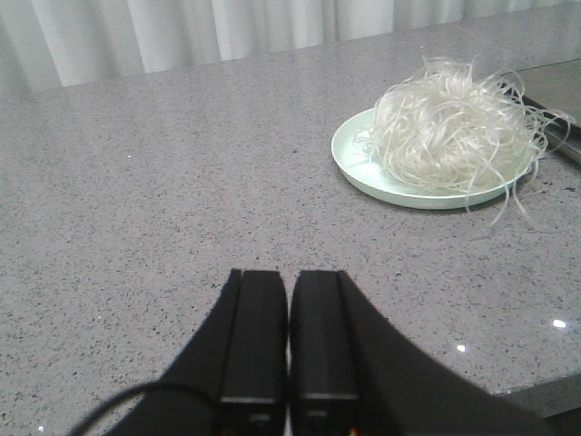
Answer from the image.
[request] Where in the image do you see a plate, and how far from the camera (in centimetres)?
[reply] (363, 173), 43.3 cm
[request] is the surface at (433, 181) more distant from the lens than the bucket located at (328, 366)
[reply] I'd need a view that shows the bucket, and this one doesn't.
